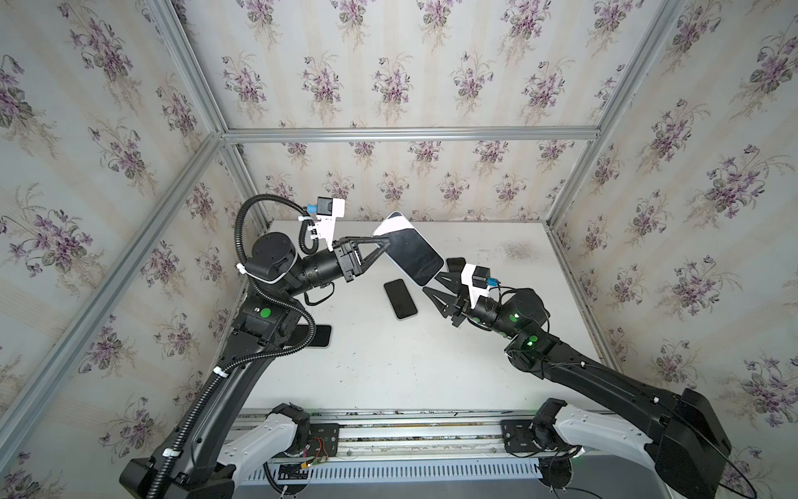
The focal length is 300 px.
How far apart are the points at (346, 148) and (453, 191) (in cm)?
43.8
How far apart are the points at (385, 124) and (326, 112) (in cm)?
19.1
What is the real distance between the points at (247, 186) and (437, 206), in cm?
71.8
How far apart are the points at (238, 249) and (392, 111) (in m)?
0.747
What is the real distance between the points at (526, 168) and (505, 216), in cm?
22.6
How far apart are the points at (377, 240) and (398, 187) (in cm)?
68.5
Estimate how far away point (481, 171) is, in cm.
114.2
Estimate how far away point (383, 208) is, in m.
1.236
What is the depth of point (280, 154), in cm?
108.9
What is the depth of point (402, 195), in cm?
120.6
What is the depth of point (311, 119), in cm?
99.4
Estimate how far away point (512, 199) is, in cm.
123.3
